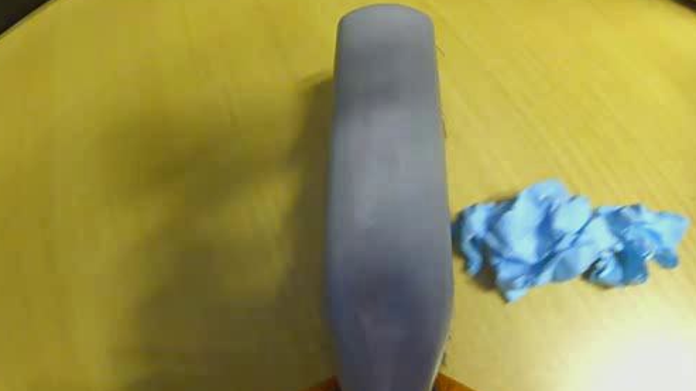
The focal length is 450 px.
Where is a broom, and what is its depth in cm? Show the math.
Location: (388, 229)
Endpoints: (333, 344), (445, 341)
Span in the image = √((445 - 333)² + (344 - 341)²) = 112 px
Physical span ≈ 3.1 cm
Distance = focal length · physical span / span in the image = 450 · 3.1 / 112 = 12.5 cm
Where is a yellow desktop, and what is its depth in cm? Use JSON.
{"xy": [120, 229], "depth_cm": 18.6}
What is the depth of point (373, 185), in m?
0.132
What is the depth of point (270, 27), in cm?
23.3
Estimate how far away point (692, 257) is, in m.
0.152
